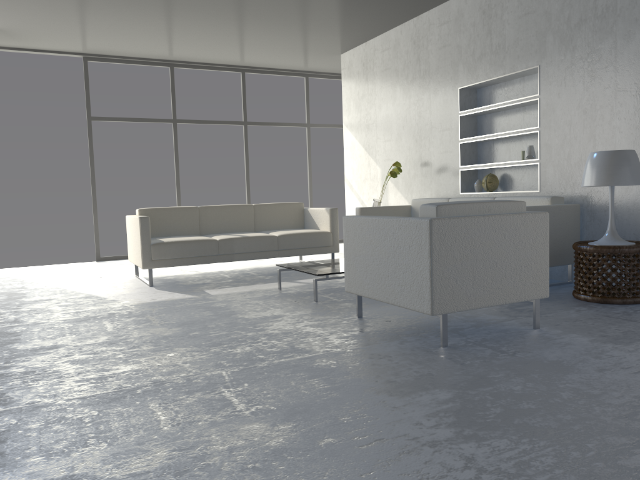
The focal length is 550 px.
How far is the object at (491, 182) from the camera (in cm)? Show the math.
Edge pixels: (491, 173), (491, 192)
Real span ≈ 17.2 cm
Span in pixels = 192 − 173 = 19 px
Distance = focal length × real span ÷ span in pixels = 550 × 17.2 ÷ 19 = 497.9 cm
